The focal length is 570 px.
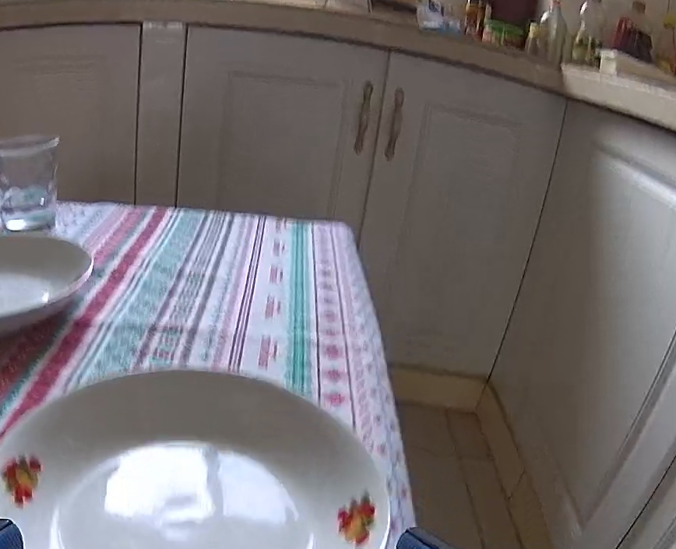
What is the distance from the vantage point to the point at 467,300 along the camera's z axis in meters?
1.282

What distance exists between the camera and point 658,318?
74.5 cm

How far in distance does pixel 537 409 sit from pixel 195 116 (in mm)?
881

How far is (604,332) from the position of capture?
89.6 centimetres

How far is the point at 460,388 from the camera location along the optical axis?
4.499 feet

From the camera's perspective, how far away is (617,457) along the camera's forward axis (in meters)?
0.779

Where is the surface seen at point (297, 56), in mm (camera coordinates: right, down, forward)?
(-59, -421, 1064)

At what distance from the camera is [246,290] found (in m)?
0.498

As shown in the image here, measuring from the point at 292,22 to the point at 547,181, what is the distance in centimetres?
59.9

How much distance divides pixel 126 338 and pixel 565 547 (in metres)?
0.808

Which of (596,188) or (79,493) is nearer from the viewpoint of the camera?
(79,493)

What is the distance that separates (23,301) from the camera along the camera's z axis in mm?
423

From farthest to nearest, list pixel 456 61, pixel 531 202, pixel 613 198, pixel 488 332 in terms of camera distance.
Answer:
1. pixel 488 332
2. pixel 531 202
3. pixel 456 61
4. pixel 613 198

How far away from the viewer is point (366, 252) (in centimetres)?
122.8

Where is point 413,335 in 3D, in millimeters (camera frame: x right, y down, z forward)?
(171, 132, 1308)

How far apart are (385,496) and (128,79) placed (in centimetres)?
103.3

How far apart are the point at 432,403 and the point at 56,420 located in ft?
3.965

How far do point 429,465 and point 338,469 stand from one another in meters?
0.988

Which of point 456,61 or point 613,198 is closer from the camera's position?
point 613,198

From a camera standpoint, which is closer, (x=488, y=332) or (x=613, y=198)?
(x=613, y=198)

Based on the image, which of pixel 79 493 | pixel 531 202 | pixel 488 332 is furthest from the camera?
pixel 488 332

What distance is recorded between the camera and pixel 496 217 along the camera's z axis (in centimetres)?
120.8

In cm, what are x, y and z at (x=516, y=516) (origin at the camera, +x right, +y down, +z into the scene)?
(37.8, 45.9, 105.8)
